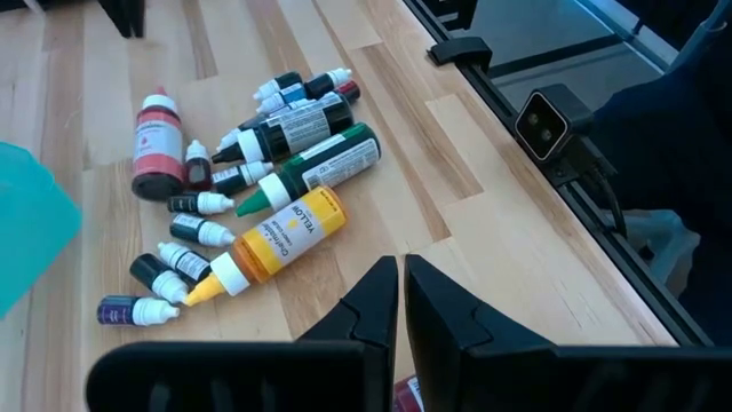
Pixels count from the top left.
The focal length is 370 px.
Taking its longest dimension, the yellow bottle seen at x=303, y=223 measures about 12 cm.
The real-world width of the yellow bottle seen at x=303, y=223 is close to 3 cm.
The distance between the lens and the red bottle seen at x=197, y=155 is 30 cm.
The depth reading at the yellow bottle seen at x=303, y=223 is 25 cm.
